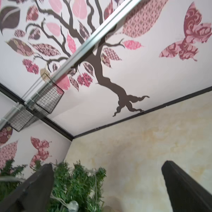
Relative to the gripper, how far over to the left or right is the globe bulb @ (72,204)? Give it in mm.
left 74
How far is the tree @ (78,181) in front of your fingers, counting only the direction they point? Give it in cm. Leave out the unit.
11.6
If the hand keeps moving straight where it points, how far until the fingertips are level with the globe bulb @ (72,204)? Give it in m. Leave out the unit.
0.067
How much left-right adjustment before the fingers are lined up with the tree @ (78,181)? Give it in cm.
left 7.4
